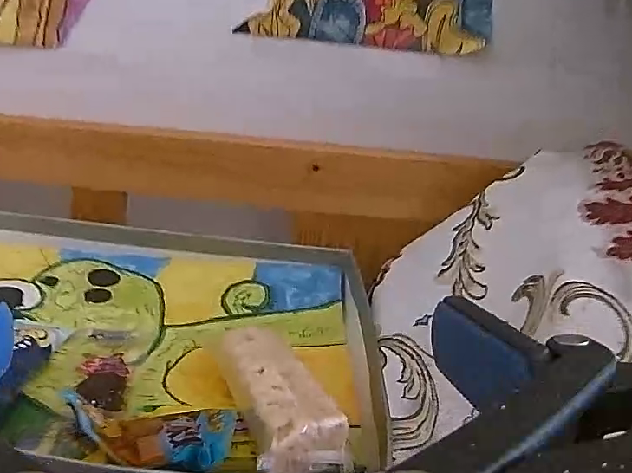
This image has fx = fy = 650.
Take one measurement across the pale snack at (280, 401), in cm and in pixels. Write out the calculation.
Physical span: about 3.9 cm
Edge pixels: (243, 416), (320, 386)
Span in the image = sqrt((320 - 243)^2 + (416 - 386)^2) = 83 px
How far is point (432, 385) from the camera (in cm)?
33.7
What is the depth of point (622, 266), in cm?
30.6
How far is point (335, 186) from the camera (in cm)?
52.2
